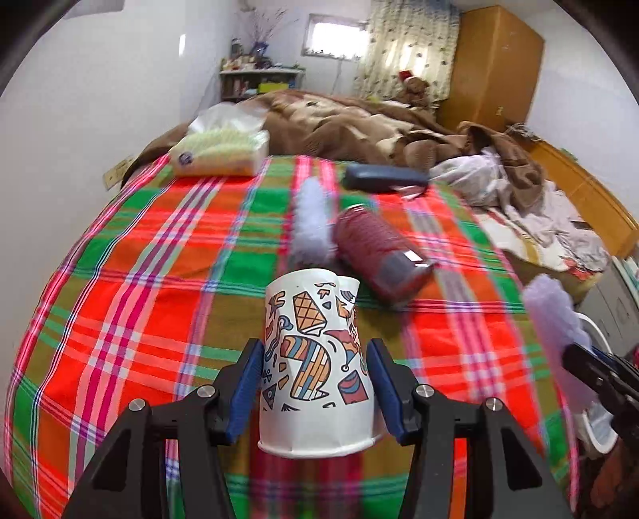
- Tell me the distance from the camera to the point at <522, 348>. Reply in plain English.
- I'd estimate 179 mm.
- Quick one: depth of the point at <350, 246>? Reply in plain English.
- Close to 198 mm.
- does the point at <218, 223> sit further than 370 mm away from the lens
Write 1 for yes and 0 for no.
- 0
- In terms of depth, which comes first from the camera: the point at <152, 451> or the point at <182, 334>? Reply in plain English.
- The point at <152, 451> is closer.
